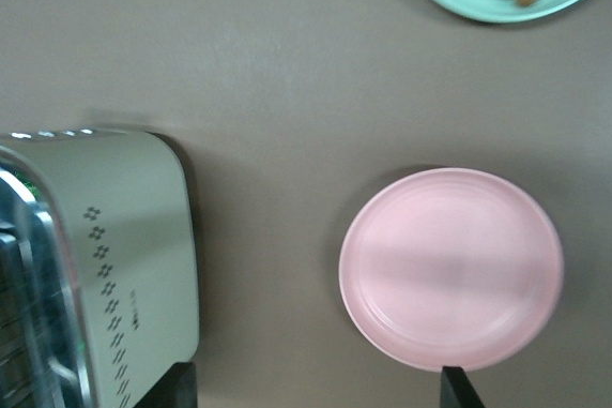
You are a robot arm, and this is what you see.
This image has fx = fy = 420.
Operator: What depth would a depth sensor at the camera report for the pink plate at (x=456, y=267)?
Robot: about 39.6 cm
